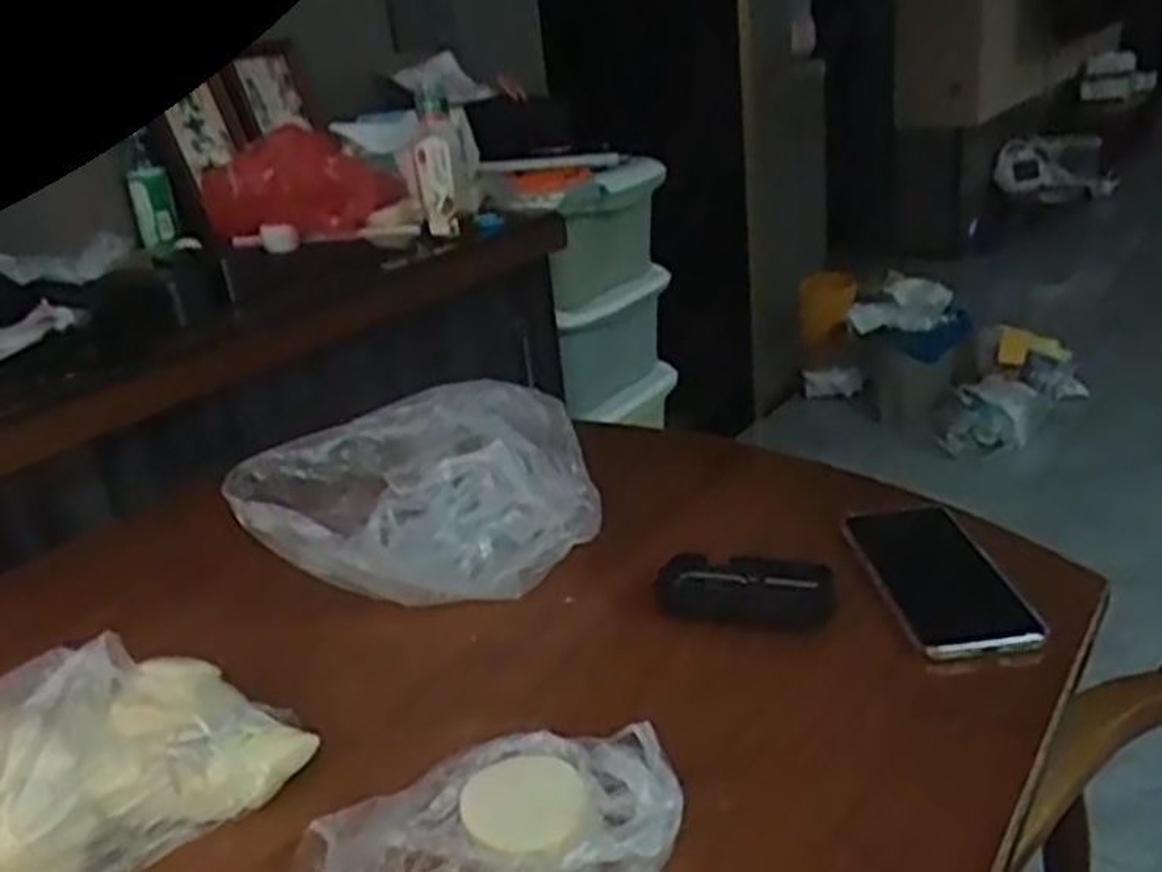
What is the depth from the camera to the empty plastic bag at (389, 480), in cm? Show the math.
Edge pixels: (256, 539), (571, 420)
Real size across the line of sight ≈ 22.8 cm
Size in pixels = sqrt((571 - 256)^2 + (539 - 420)^2) = 337 px
Focal length ≈ 1030 px
Depth = focal length * real size / size in pixels = 1030 * 22.8 / 337 = 69.7 cm
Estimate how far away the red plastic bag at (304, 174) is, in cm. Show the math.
Edge pixels: (202, 203), (401, 179)
Real size across the line of sight ≈ 25.5 cm
Size in pixels = sqrt((401 - 202)^2 + (203 - 179)^2) = 200 px
Depth = focal length * real size / size in pixels = 1030 * 25.5 / 200 = 131.3 cm
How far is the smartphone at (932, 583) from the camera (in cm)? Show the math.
Edge pixels: (844, 519), (1044, 642)
Real size across the line of sight ≈ 15.1 cm
Size in pixels = sqrt((1044 - 844)^2 + (642 - 519)^2) = 235 px
Depth = focal length * real size / size in pixels = 1030 * 15.1 / 235 = 66.2 cm
